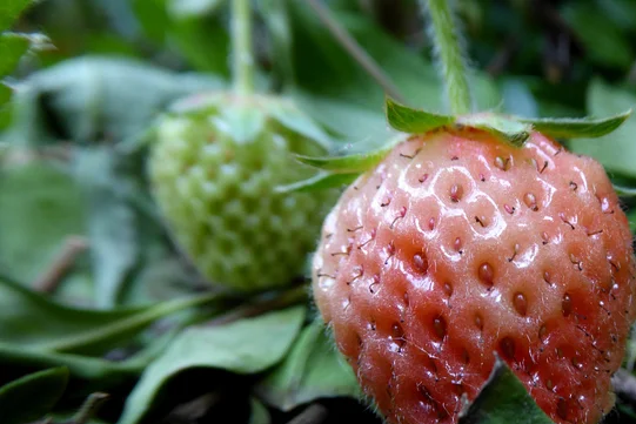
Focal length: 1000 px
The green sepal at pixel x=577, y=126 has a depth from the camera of 0.08 m.
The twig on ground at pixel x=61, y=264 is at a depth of 0.13 m.
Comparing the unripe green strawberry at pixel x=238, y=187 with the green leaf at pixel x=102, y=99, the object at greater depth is the green leaf.
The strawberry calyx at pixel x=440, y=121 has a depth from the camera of 0.08 m.
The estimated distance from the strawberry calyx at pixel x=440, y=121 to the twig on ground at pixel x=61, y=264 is 0.07 m.
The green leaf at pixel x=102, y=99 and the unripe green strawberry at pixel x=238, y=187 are 0.03 m apart.
